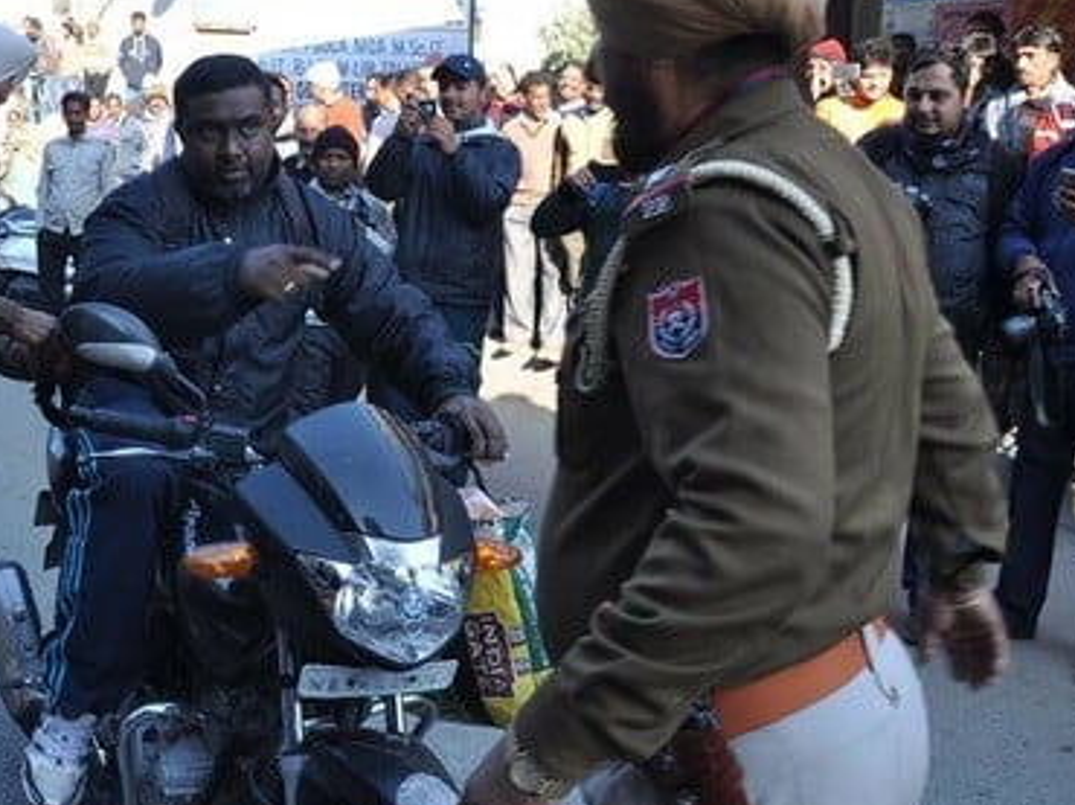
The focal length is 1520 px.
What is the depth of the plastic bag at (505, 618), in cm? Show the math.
Opposite edges: (472, 481), (501, 726)
Actual size ~ 40.9 cm
Apparent size = sqrt((501 - 472)**2 + (726 - 481)**2) = 247 px
Distance = focal length * actual size / apparent size = 1520 * 40.9 / 247 = 251.7 cm
